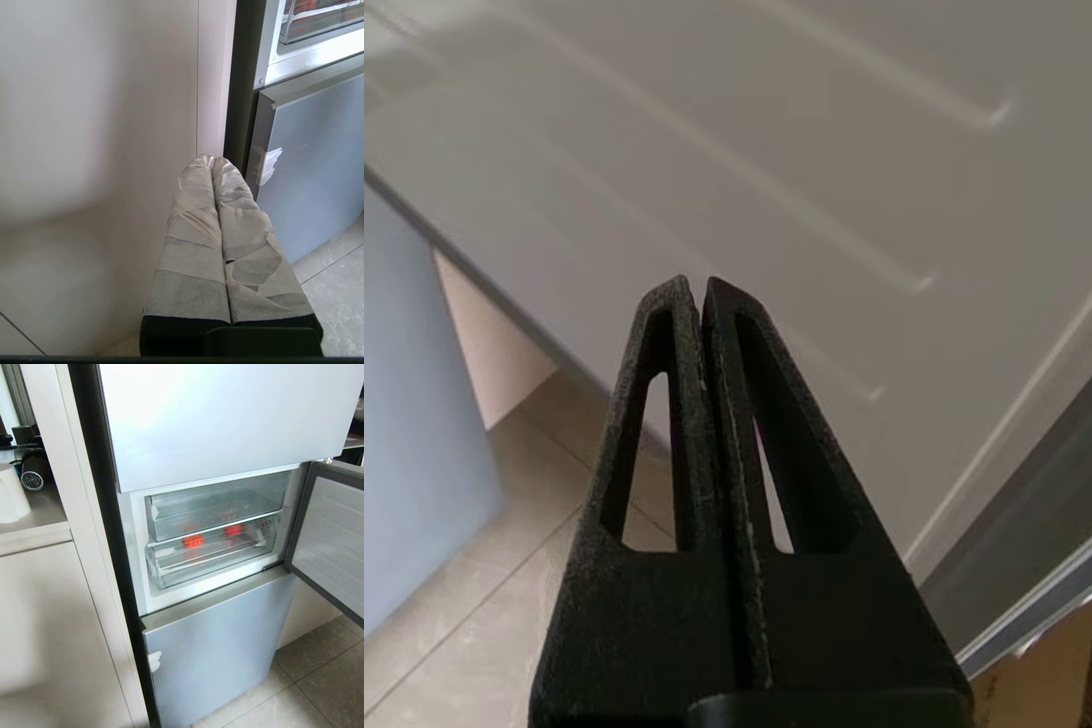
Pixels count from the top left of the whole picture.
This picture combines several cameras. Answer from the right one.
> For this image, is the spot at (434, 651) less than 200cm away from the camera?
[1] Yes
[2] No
[1]
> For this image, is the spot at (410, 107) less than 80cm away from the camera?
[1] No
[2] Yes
[2]
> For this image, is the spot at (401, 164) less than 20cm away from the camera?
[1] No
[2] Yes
[1]
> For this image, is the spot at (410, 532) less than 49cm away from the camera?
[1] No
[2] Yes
[1]
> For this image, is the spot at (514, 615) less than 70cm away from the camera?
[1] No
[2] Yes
[1]
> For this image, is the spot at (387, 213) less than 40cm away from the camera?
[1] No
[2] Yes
[1]
